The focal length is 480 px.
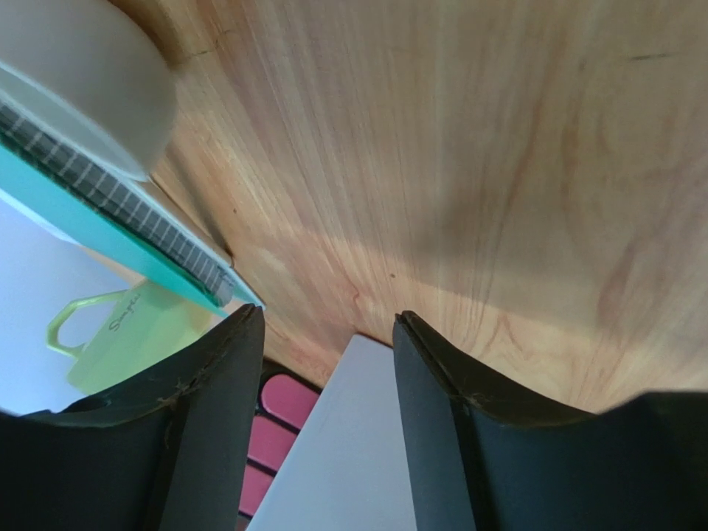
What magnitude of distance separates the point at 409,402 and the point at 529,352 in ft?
0.243

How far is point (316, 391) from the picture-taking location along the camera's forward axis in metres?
0.635

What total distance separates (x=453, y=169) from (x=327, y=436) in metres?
0.180

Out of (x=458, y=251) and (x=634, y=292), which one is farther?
(x=458, y=251)

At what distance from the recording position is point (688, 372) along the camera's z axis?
132 millimetres

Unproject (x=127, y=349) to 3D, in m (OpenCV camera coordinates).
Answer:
(-0.177, 0.065, 0.359)

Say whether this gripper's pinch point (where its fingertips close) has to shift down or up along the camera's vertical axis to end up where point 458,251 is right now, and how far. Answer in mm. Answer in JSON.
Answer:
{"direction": "up", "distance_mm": 20}

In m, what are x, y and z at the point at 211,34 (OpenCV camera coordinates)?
(-0.031, -0.050, 0.100)

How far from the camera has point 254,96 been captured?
0.374 ft

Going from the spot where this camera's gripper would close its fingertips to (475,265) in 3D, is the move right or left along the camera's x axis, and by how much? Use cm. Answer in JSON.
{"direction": "right", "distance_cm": 4.3}

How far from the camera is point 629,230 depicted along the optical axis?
0.310ft

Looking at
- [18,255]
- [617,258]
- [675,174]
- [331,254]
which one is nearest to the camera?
[675,174]

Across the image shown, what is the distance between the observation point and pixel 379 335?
0.252m

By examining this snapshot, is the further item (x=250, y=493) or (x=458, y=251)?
(x=250, y=493)

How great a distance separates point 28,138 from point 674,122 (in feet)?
0.579

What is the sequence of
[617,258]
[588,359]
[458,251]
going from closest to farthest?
[617,258], [458,251], [588,359]

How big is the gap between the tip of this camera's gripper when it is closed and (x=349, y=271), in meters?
0.043

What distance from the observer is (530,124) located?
0.083 meters

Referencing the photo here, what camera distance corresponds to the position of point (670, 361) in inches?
5.17

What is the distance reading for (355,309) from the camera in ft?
0.757

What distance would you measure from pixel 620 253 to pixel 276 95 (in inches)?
3.25

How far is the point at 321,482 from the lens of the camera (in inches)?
9.16

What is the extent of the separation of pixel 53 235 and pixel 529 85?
618mm

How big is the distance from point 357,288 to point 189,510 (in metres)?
0.134

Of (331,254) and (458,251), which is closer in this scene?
(458,251)

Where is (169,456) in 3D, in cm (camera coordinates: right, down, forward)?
(-2.6, 2.7, 6.6)

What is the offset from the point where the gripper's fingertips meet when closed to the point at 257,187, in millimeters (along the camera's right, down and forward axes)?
(-24, -43, 11)
